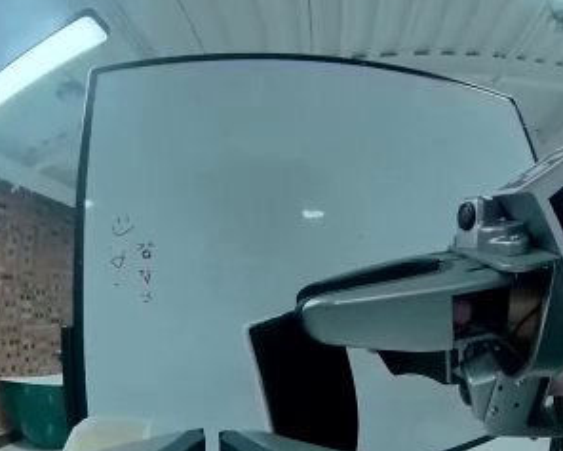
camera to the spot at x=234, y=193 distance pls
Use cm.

51.8 centimetres.

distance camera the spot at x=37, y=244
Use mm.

2285 millimetres.

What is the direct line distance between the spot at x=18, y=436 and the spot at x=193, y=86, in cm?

302.6 centimetres.

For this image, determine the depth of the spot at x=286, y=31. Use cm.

194.5 centimetres.

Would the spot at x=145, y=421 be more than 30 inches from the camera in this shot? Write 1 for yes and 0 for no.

0

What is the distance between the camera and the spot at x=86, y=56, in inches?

65.5 inches.

